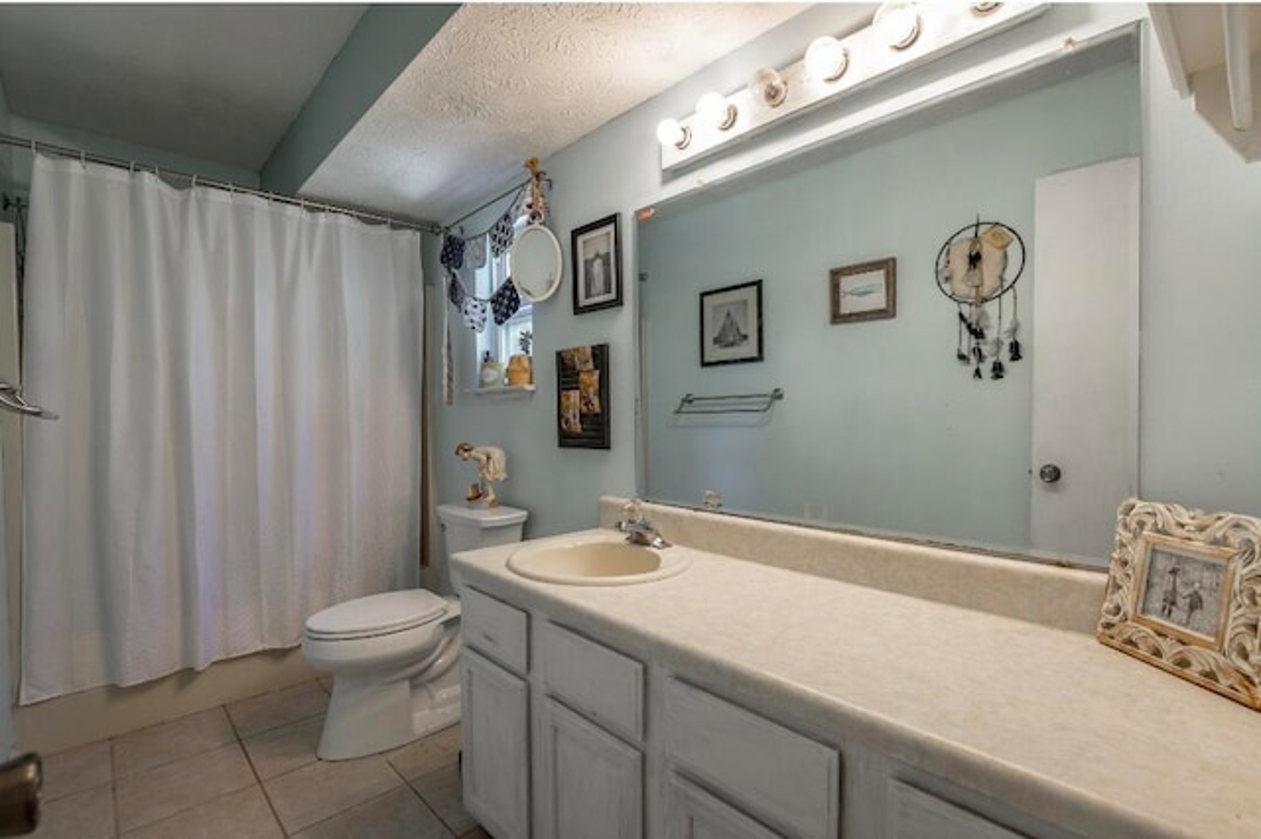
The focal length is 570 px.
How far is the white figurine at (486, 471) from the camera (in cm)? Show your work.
Edges: (484, 445), (485, 506)
Real size ≈ 24.8 cm
Size in pixels = √((485 - 484)² + (506 - 445)²) = 61 px
Distance = focal length × real size / size in pixels = 570 × 24.8 / 61 = 231.7 cm
